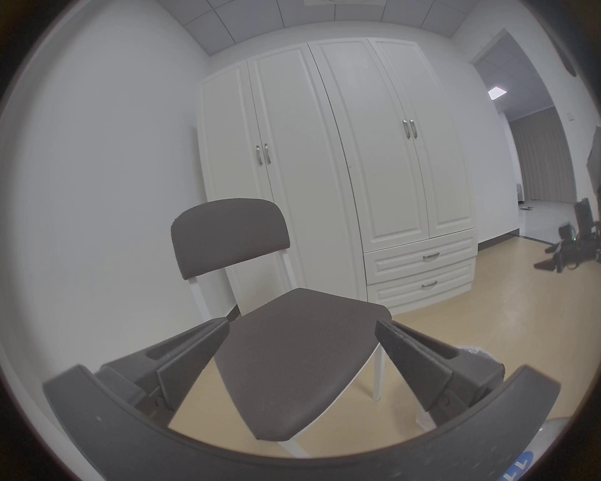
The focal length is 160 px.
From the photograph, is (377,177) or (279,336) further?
(377,177)

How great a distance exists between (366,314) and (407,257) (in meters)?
0.599

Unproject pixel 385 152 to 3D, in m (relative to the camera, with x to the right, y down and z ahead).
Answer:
(0.430, -0.453, 0.700)

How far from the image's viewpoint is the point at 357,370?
23.2cm

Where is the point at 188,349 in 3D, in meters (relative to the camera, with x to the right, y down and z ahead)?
(-0.050, 0.048, 0.055)

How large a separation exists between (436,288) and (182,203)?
1706mm

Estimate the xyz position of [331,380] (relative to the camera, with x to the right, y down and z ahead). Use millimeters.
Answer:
(51, 225, 209)

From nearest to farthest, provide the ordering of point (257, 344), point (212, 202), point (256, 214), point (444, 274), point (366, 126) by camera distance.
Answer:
point (257, 344) → point (212, 202) → point (256, 214) → point (366, 126) → point (444, 274)

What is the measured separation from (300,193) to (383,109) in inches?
25.69

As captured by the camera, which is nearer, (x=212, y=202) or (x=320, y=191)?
(x=212, y=202)

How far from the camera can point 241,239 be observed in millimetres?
491

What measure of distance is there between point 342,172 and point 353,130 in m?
0.233

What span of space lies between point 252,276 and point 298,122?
876mm

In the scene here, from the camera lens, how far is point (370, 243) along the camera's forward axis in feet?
2.611

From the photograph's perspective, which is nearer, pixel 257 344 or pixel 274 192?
pixel 257 344

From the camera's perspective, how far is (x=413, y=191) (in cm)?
72.0

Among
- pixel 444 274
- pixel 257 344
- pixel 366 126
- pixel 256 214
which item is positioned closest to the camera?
pixel 257 344

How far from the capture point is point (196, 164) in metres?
1.064

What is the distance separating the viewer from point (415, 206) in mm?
731

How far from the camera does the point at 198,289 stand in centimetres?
41.2

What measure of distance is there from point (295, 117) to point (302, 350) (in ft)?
3.163

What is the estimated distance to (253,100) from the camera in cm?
71.3

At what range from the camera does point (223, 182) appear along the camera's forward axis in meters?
0.823
